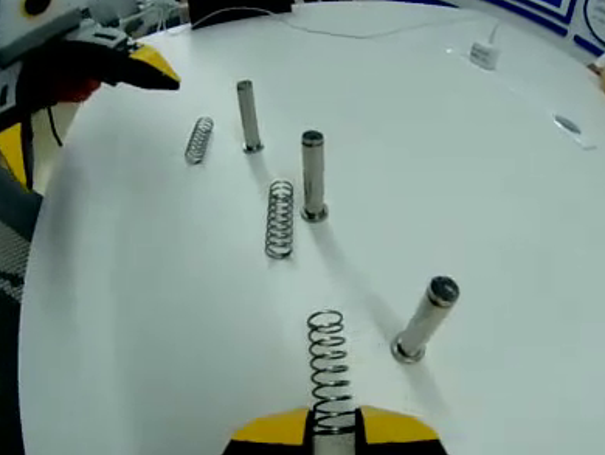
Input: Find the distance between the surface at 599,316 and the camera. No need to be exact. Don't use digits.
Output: Fourteen centimetres.
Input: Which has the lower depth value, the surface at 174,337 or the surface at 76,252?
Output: The surface at 174,337.
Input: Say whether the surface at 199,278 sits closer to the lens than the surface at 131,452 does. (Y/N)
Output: N.
